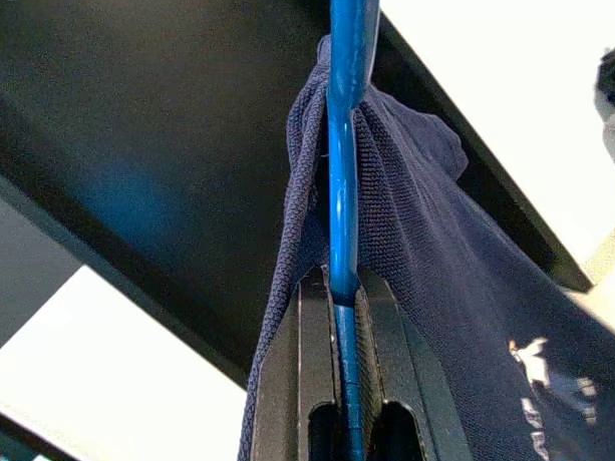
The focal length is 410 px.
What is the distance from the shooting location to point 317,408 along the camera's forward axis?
6.5 centimetres

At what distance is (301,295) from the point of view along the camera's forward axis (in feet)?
0.286

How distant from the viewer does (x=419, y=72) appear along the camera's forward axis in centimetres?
84.7

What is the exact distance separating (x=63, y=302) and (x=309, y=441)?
88.3cm

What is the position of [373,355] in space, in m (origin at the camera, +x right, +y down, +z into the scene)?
(0.012, 0.023, 0.075)

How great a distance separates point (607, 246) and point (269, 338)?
45.10 inches

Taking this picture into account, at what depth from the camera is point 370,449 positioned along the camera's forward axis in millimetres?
69

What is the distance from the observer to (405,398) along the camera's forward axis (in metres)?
0.067

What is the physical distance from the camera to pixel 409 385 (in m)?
0.070

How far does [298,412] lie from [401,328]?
0.027 metres

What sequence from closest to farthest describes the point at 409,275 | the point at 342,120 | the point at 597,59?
the point at 342,120, the point at 409,275, the point at 597,59

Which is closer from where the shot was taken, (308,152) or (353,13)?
(353,13)

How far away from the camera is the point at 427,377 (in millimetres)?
71

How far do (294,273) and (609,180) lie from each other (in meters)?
1.137

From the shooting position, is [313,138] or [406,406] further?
[313,138]

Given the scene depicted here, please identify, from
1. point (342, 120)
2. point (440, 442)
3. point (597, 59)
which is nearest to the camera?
point (440, 442)

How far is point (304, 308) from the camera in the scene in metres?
0.083

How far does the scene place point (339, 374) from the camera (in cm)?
7.3

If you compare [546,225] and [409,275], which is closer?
[409,275]

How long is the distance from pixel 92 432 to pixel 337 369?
0.945m

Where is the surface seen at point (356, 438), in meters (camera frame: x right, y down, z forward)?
(0.008, 0.035, 0.069)

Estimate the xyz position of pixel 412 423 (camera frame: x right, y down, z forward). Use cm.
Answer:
(1.7, 3.0, 6.4)

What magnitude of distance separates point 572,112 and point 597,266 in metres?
0.371
